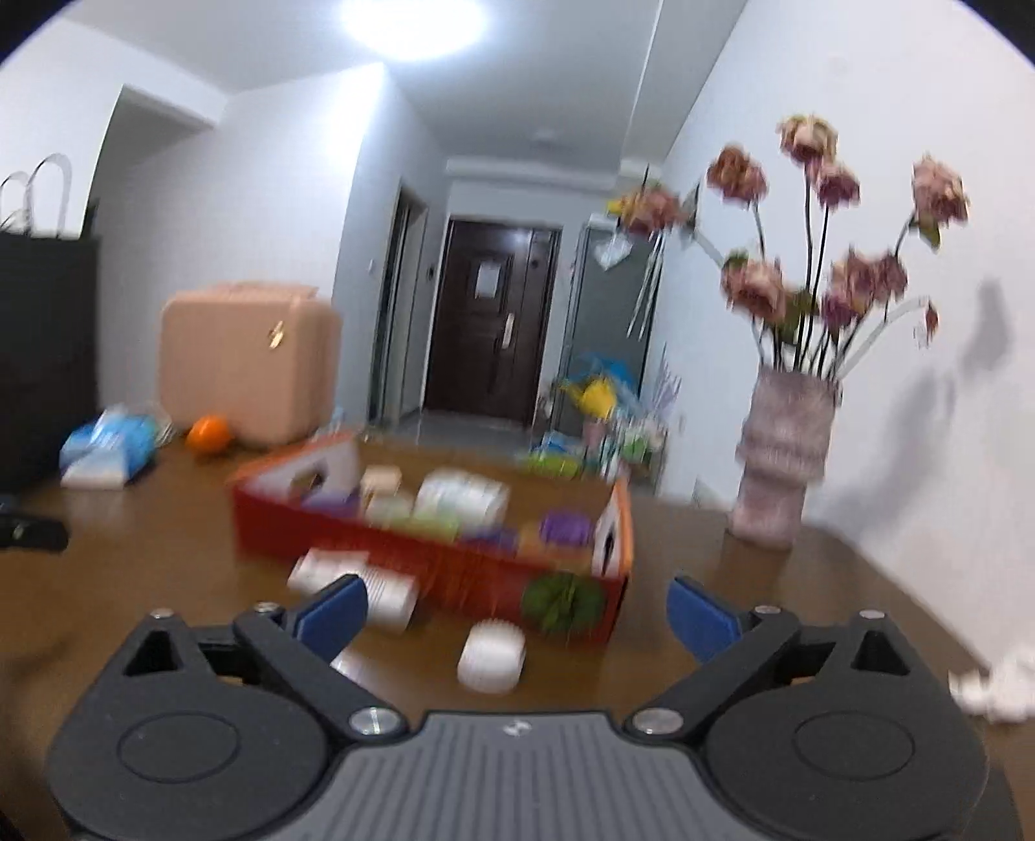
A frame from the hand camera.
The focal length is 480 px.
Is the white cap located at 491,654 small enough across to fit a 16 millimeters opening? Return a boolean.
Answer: false
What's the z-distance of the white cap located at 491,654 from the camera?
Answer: 283 millimeters
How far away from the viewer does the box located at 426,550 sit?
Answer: 323 millimeters
